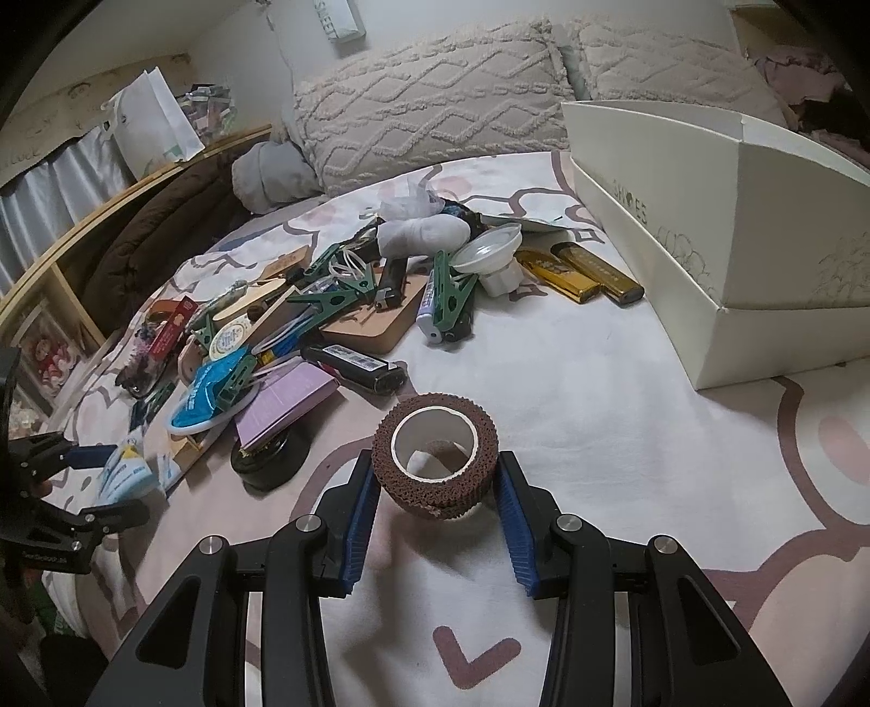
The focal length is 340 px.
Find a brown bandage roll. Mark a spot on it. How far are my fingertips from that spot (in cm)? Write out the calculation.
Where the fingertips would meet: at (441, 466), depth ≈ 12.9 cm
Brown bandage roll: at (421, 421), depth ≈ 11.9 cm
Ahead = object depth - fingertip depth = 11.9 - 12.9 = -1.0 cm
Right of the fingertips ≈ -0.7 cm
Down from the fingertips ≈ -2.0 cm
Total distance = sqrt(ahead^2 + right^2 + down^2) = sqrt((-1.0)^2 + (-0.7)^2 + (-2.0)^2) = 2.3 cm
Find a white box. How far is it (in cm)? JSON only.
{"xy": [723, 342], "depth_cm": 10.7}
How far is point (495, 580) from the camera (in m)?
0.10
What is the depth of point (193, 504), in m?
0.16
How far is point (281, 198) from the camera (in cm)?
80.2
